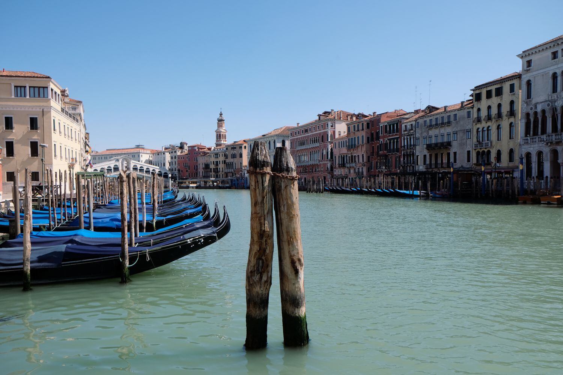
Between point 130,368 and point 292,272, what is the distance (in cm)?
154

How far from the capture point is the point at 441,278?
654cm

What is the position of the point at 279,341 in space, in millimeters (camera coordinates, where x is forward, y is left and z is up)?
(4051, 22, -1400)

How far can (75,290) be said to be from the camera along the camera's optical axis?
590cm

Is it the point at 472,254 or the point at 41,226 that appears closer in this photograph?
the point at 472,254

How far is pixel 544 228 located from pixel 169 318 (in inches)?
454

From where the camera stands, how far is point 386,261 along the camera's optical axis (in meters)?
7.98

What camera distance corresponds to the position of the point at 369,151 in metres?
45.9

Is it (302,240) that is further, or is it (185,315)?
(302,240)

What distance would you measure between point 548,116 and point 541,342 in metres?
25.1

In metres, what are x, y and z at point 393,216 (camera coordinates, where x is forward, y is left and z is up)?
(17.41, -4.38, -1.15)

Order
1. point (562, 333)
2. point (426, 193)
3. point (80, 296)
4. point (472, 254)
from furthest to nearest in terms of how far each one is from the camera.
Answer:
point (426, 193) > point (472, 254) > point (80, 296) > point (562, 333)

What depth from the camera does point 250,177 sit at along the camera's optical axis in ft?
11.4

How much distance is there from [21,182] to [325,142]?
36042 millimetres

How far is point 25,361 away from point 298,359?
229 centimetres

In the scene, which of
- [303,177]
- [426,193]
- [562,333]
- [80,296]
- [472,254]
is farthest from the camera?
[303,177]

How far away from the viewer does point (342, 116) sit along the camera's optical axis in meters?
53.3

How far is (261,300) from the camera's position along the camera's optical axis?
11.5 feet

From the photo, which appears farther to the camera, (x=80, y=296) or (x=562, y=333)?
(x=80, y=296)

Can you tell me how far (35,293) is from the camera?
226 inches

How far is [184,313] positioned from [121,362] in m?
1.27

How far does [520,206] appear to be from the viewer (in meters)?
22.0

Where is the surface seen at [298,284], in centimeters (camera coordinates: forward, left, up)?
(343, -13, -74)
